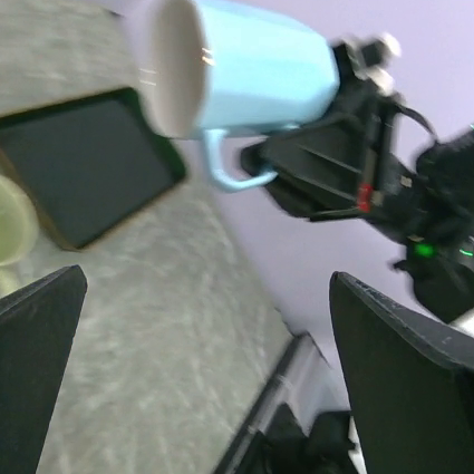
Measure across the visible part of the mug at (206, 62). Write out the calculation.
Real size ≈ 11.2 cm
Endpoints: (151, 21), (292, 127)
Apparent size = √((292 − 151)² + (127 − 21)²) = 176 px
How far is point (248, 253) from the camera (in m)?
0.83
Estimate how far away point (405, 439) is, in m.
0.09
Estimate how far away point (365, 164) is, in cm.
30.3
